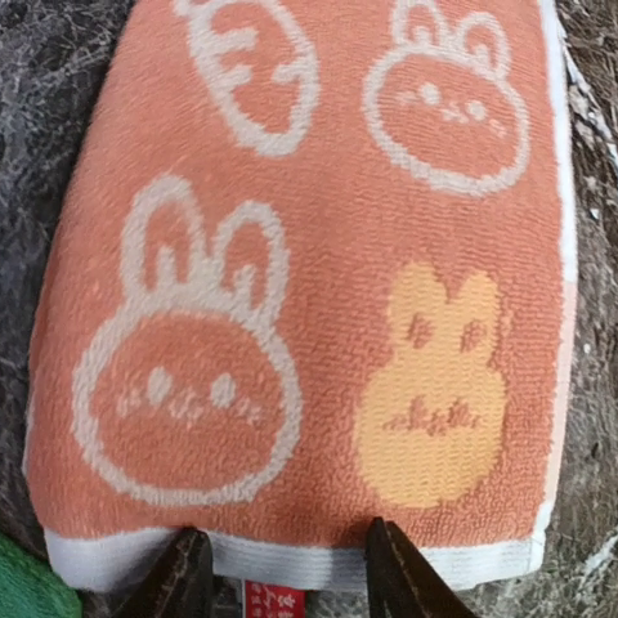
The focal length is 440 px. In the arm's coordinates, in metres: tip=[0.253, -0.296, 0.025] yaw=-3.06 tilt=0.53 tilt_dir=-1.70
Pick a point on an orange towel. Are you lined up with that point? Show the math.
Orange towel: at (303, 337)
Going straight down, the gripper lands at: (289, 544)
Gap right in the image: about 0.003 m
Gap up in the image: about 0.048 m
Image right, in the arm's axes = (cos(yaw), sin(yaw)) = (cos(-3.06), sin(-3.06)) = (-0.997, -0.082)
Image up, in the arm's axes = (-sin(yaw), cos(yaw)) = (0.082, -0.997)
Move = gap right * image right + gap up * image up = 0.003 * (-0.997, -0.082) + 0.048 * (0.082, -0.997) = (0.001, -0.048) m
Target = tip + move = (0.253, -0.296) + (0.001, -0.048) = (0.254, -0.344) m
Distance to move = sqrt(0.001^2 + (-0.048)^2) = 0.048 m
Lined up (within 0.02 m)? 0.048 >= 0.02, so no
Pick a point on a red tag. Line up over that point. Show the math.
Red tag: at (265, 601)
Going straight down, the gripper lands at: (289, 544)
Gap right in the image: about -0.006 m
Gap up in the image: about -0.020 m
Image right, in the arm's axes = (cos(yaw), sin(yaw)) = (cos(-3.06), sin(-3.06)) = (-0.997, -0.082)
Image up, in the arm's axes = (-sin(yaw), cos(yaw)) = (0.082, -0.997)
Move = gap right * image right + gap up * image up = -0.006 * (-0.997, -0.082) + (-0.020) * (0.082, -0.997) = (0.004, 0.020) m
Target = tip + move = (0.253, -0.296) + (0.004, 0.020) = (0.257, -0.276) m
Distance to move = sqrt(0.004^2 + 0.020^2) = 0.02040 m
Lined up already (within 0.02 m)? 0.02040 >= 0.02, so no
